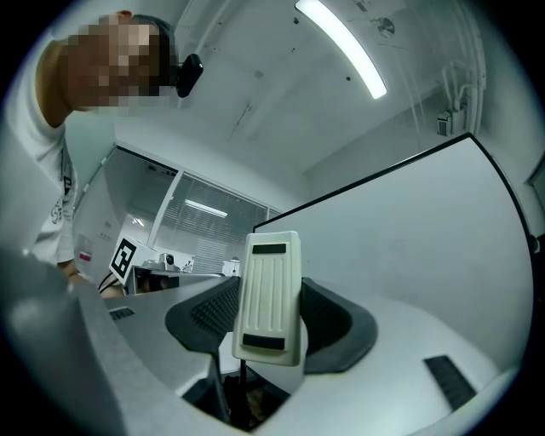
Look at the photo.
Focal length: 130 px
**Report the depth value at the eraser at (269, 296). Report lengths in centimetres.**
Its depth is about 9.2cm.

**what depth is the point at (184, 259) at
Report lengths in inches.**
Looks like 42.8in.

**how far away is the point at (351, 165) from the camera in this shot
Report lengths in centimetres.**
It's about 207.9cm away.

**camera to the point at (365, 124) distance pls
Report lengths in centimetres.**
Somewhere near 170.4cm.

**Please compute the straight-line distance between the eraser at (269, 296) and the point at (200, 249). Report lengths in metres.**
I get 1.379m.

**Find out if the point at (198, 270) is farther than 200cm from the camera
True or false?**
false

